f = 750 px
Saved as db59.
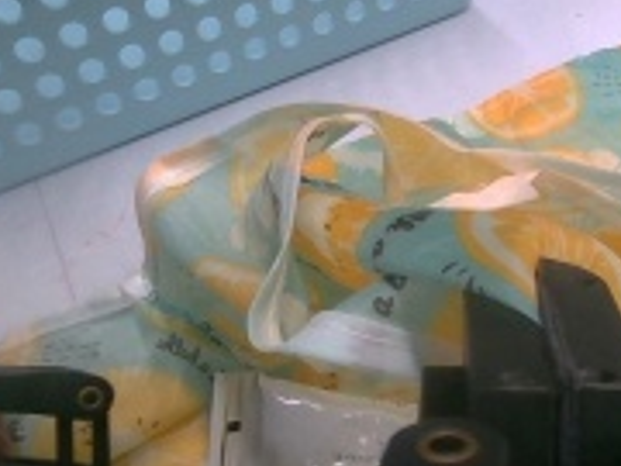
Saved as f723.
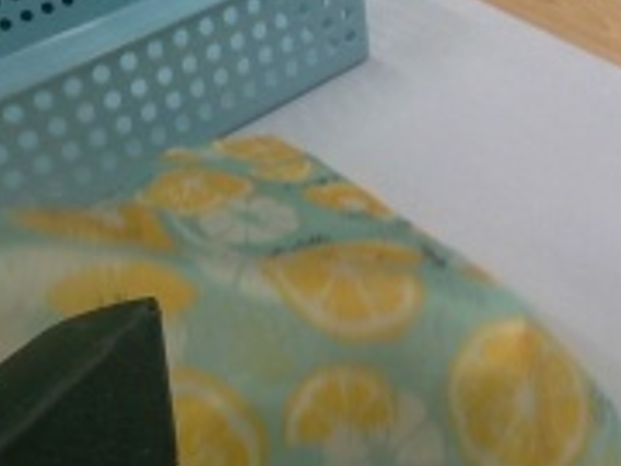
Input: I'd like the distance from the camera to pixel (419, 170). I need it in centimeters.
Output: 40.1 centimetres
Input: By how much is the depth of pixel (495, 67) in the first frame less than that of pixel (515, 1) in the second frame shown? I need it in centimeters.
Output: 24.1 centimetres
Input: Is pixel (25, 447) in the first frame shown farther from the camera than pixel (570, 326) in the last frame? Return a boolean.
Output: false
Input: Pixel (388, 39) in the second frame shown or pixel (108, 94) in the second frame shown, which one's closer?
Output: pixel (108, 94) in the second frame shown
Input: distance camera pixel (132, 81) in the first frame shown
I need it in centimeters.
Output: 29.6 centimetres
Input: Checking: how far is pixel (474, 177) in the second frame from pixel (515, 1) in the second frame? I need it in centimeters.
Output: 23.1 centimetres
